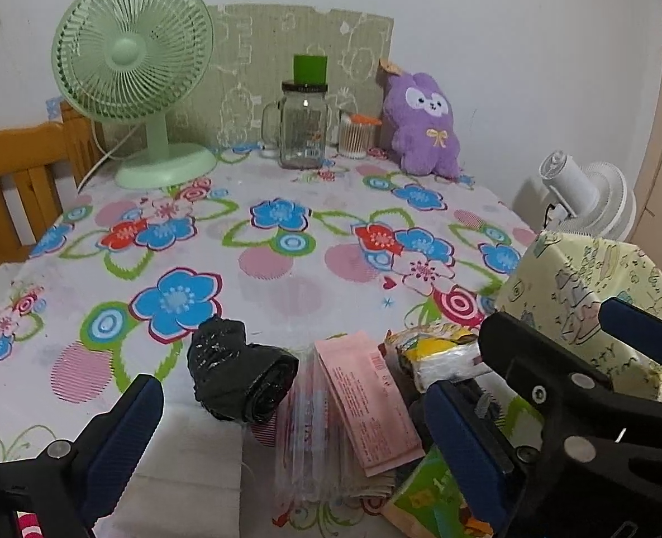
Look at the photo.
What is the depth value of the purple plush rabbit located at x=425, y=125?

About 56 centimetres.

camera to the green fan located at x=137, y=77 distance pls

About 32 centimetres.

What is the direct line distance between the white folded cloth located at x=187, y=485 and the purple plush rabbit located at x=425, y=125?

About 60 centimetres.

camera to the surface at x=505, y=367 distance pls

About 10 centimetres.

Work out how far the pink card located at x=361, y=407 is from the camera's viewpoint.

About 19 centimetres.

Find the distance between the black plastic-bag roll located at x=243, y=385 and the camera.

About 18 centimetres.

